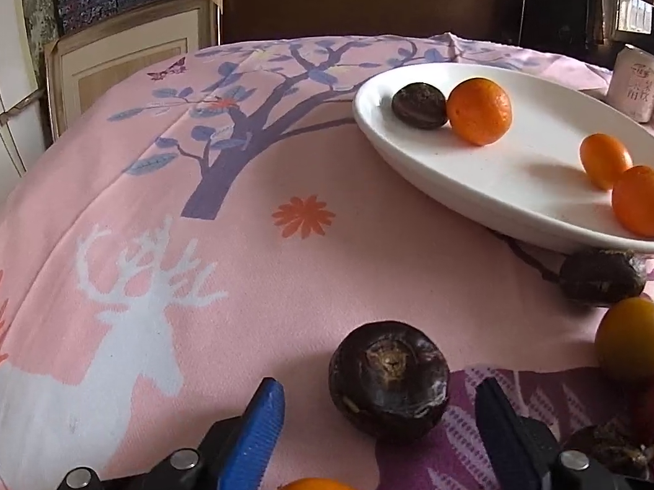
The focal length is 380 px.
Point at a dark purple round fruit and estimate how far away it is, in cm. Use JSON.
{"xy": [388, 373], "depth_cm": 11.6}
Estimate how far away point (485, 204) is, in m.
0.153
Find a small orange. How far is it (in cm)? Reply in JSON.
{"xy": [643, 197], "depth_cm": 17.1}
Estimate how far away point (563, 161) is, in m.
0.246
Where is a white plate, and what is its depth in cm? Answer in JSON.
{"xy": [526, 186], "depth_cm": 21.9}
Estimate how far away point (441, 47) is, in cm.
42.1
